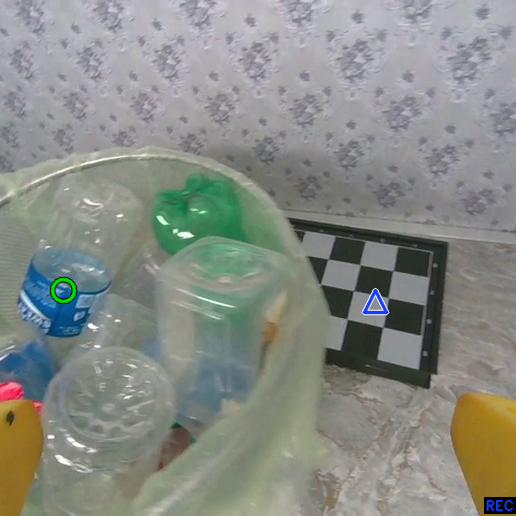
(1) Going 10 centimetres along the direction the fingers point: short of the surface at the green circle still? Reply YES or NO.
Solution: YES
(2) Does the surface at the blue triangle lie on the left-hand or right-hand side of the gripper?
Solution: right
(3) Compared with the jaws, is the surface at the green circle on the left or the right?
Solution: left
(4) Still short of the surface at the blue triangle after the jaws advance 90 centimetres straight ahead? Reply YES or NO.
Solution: NO
